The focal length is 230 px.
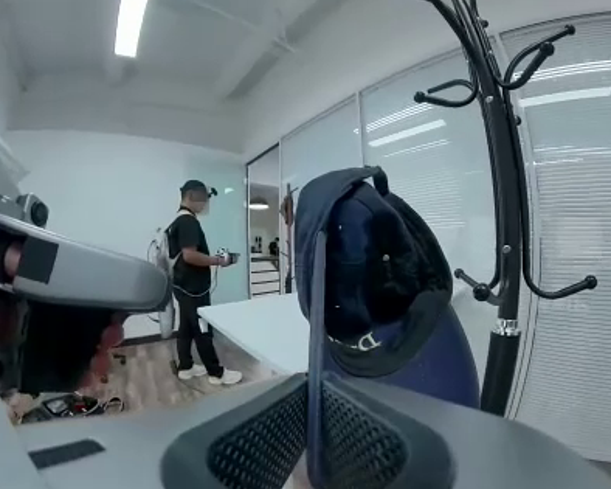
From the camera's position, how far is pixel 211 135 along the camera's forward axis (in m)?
2.947

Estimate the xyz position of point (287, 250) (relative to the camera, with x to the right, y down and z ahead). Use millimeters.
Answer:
(-167, 57, 2190)

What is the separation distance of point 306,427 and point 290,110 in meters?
2.636

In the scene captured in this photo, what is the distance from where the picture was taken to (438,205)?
1221 mm

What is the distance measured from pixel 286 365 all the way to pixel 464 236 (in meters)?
1.177

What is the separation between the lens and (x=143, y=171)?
250.5 cm

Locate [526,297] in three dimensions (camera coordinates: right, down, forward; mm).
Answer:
(1066, 235, 848)

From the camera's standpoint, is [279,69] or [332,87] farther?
[279,69]

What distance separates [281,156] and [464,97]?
179.8 cm

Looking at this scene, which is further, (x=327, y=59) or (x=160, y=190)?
(x=160, y=190)

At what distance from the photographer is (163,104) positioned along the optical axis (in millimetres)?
2576

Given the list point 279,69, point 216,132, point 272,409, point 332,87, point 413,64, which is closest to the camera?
point 272,409

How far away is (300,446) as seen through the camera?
0.084 metres

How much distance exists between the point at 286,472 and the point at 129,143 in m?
3.422

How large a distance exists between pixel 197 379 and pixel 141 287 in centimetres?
204.7

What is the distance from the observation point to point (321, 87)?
191.3cm

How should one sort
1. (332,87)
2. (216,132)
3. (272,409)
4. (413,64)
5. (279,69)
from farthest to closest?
1. (216,132)
2. (279,69)
3. (332,87)
4. (413,64)
5. (272,409)

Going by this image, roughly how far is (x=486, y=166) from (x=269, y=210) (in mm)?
2331

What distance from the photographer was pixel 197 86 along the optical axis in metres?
2.620

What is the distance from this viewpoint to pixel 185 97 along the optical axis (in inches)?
105.91

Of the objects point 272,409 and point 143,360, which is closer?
point 272,409

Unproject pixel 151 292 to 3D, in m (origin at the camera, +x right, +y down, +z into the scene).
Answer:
(-0.081, 0.024, 0.110)

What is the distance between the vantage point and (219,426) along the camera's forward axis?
0.192ft
